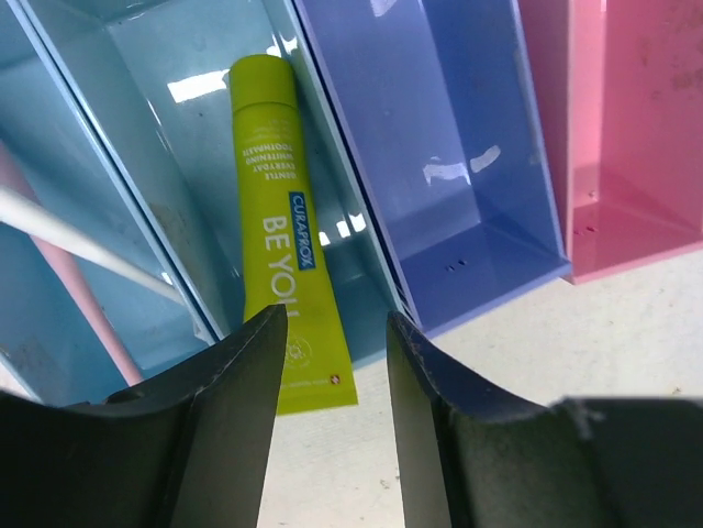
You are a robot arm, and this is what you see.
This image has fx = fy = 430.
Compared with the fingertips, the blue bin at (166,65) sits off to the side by 7.9 cm to the left.
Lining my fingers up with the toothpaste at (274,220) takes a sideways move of 2.5 cm to the left.
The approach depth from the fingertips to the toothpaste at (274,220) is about 4.1 cm.
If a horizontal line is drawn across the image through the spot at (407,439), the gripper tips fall above it.
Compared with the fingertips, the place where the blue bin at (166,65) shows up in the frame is higher.
